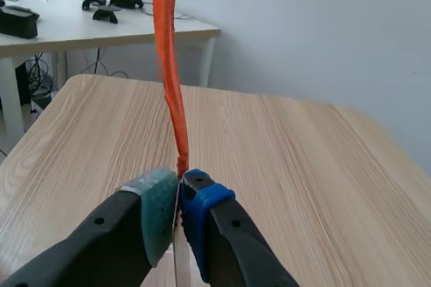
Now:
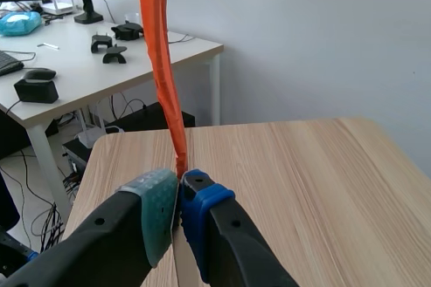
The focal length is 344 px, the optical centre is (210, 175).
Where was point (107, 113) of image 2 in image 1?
hidden
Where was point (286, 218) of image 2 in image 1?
[270, 175]
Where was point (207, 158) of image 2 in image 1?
[191, 111]
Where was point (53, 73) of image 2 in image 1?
[36, 15]
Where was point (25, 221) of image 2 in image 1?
out of view
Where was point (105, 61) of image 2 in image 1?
[95, 18]
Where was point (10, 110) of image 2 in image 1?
out of view
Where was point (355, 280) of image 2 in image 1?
[342, 241]
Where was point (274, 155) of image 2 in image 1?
[262, 121]
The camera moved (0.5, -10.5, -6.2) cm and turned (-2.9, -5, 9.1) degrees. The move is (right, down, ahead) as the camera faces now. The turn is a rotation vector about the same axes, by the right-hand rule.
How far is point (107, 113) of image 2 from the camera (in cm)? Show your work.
Same point in image 1: hidden, so can't triangulate
Depth ≈ 153.2 cm
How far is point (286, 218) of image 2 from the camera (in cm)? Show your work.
Same point in image 1: (270, 175)
Lens distortion: small
Without the rotation = (270, 175) rotated by (2.9, 5, -9.1) degrees = (299, 145)
Disparity in y = 145 - 218 = -73 px
Pixels from centre = 145 - 175 = -30 px
Depth = (focal length × move down - pixels from centre × move ahead) / disparity = (344 × (-10.5) - (-30) × (-6.2)) / (-73) = (-3612 - 186) / (-73) = -3798 / (-73) = 52.0 cm
